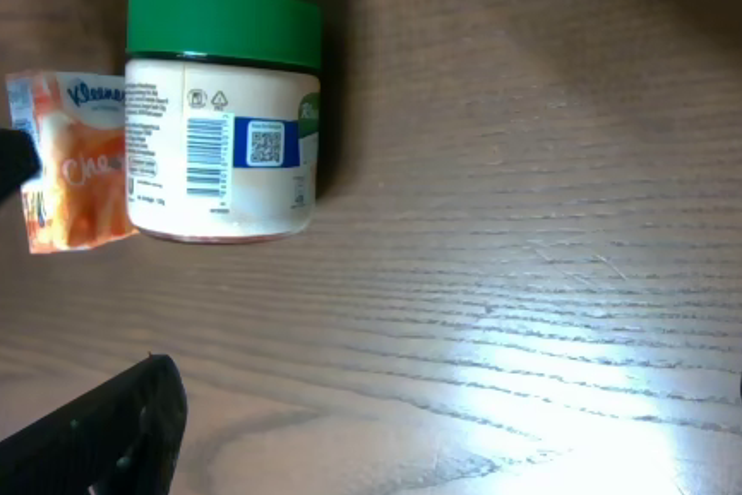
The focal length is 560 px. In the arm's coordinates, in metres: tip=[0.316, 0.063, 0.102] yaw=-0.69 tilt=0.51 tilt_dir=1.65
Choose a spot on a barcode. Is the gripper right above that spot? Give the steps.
Barcode: pixel (208, 131)
Where the gripper would land: (565, 265)
Offset right in the image ~ -0.103 m
Offset up in the image ~ 0.047 m
Image right, in the arm's axes = (cos(yaw), sin(yaw)) = (cos(-0.69), sin(-0.69)) = (0.771, -0.637)
Image up, in the arm's axes = (-sin(yaw), cos(yaw)) = (0.637, 0.771)
Move = offset right * image right + offset up * image up = -0.103 * (0.771, -0.637) + 0.047 * (0.637, 0.771) = (-0.049, 0.102) m
Target = tip + move = (0.316, 0.063) + (-0.049, 0.102) = (0.267, 0.165) m
Distance to move = sqrt((-0.049)**2 + 0.102**2) = 0.113 m
Lined up (within 0.02 m)? 0.113 >= 0.02, so no
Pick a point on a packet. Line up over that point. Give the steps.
Packet: pixel (64, 103)
Where the gripper would land: (565, 265)
Offset right in the image ~ -0.183 m
Offset up in the image ~ 0.059 m
Image right, in the arm's axes = (cos(yaw), sin(yaw)) = (cos(-0.69), sin(-0.69)) = (0.771, -0.637)
Image up, in the arm's axes = (-sin(yaw), cos(yaw)) = (0.637, 0.771)
Move = offset right * image right + offset up * image up = -0.183 * (0.771, -0.637) + 0.059 * (0.637, 0.771) = (-0.104, 0.162) m
Target = tip + move = (0.316, 0.063) + (-0.104, 0.162) = (0.212, 0.225) m
Distance to move = sqrt((-0.104)**2 + 0.162**2) = 0.193 m
Lined up already (within 0.02 m)? 0.193 >= 0.02, so no
